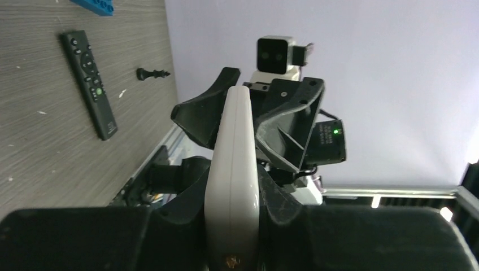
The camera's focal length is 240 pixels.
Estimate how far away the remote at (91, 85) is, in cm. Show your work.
Actual size ≈ 15.0 cm
Edges: (71, 31), (111, 136)
Size in the image = √((111 − 71)² + (136 − 31)²) = 112 px
Depth = focal length × actual size ÷ size in the image = 240 × 15.0 ÷ 112 = 32.1 cm
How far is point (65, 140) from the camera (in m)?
0.305
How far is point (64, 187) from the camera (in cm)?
30.4
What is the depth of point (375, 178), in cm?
84.8
